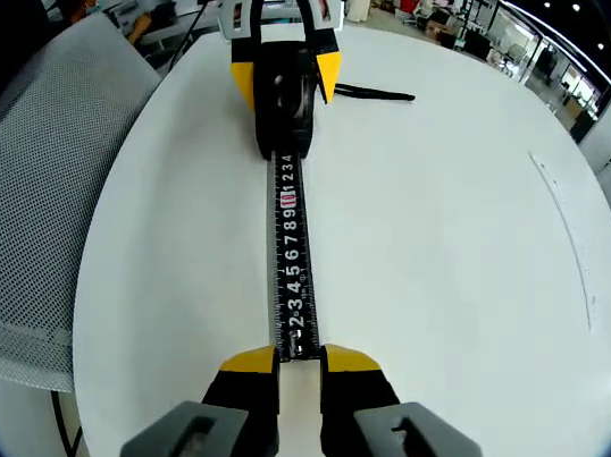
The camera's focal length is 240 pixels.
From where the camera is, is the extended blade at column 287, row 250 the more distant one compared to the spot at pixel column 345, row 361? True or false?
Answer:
True.
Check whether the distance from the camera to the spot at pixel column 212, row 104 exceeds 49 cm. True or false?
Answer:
False.
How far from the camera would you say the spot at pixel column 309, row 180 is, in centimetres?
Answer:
That's 18.3 cm.
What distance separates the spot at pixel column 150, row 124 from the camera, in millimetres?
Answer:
The depth is 222 mm.
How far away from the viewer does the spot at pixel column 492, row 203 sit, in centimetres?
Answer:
The depth is 18.6 cm.
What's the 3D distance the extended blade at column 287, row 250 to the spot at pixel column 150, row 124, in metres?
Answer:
That's roughly 0.233 m.
